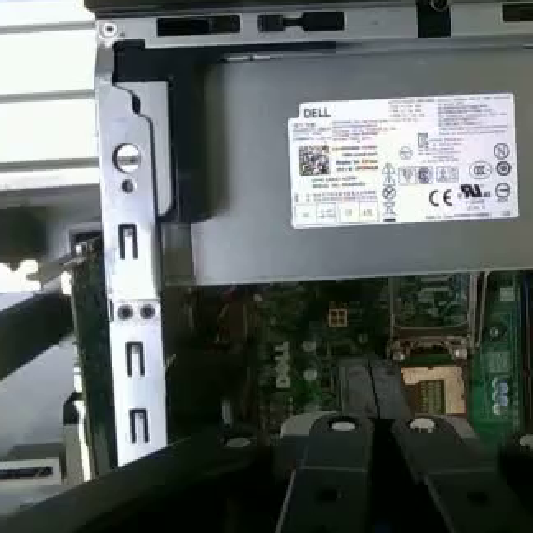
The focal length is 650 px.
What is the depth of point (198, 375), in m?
0.246
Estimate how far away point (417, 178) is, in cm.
22.3
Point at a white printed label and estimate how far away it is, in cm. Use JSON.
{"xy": [405, 158], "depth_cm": 22.3}
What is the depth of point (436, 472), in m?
0.094
